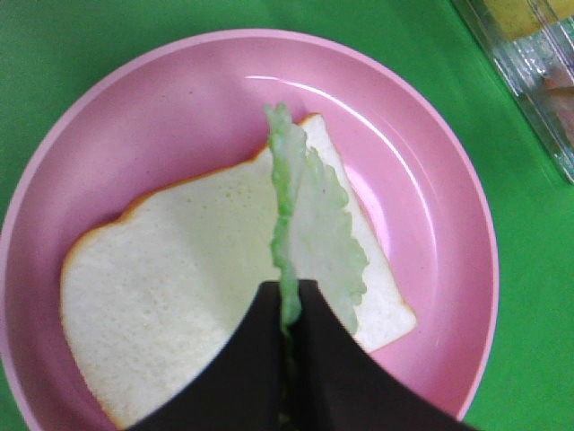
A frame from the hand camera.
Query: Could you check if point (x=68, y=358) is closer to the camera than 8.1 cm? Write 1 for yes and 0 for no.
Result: 0
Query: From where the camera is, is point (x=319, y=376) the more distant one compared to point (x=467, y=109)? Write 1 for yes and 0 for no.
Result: 0
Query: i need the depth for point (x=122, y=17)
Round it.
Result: 20 cm.
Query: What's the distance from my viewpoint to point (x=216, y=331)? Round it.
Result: 18 cm.
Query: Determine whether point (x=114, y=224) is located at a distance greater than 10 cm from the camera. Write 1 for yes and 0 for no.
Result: 1
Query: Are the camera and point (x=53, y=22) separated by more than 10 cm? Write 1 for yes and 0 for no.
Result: 1
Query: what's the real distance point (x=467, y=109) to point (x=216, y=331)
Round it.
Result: 18 cm.
